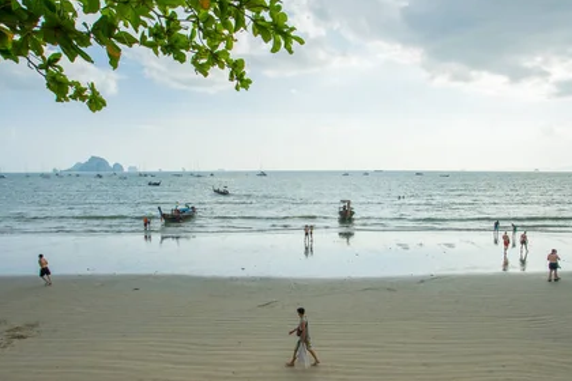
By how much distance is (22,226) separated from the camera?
43345 mm

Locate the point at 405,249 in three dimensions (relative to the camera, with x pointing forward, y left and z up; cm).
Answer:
(2686, -763, -380)

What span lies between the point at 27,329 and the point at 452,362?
11.4 m

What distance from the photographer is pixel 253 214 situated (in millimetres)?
55124

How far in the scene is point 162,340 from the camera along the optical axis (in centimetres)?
1127

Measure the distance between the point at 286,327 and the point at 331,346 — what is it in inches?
76.2

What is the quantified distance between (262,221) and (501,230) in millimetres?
23789

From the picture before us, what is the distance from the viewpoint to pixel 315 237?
33.3 m

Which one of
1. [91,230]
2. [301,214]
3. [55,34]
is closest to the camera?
[55,34]

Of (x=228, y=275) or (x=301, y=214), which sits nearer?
(x=228, y=275)

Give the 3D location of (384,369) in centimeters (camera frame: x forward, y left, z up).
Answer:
(888, -211, -382)

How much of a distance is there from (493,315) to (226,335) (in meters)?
8.03

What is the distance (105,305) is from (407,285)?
1126cm

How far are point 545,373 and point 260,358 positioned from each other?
6.09 meters

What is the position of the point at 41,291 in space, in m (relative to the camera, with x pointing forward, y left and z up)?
(17.56, 9.48, -4.00)

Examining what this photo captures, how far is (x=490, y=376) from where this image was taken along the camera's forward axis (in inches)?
328

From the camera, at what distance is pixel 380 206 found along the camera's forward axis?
66194 millimetres

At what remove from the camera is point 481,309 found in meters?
13.3

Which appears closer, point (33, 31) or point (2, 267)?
point (33, 31)

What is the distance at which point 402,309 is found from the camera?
13648 mm

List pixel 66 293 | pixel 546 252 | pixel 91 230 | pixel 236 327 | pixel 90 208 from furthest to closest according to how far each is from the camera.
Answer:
pixel 90 208 → pixel 91 230 → pixel 546 252 → pixel 66 293 → pixel 236 327

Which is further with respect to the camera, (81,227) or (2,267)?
(81,227)

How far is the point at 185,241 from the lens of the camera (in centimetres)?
3214
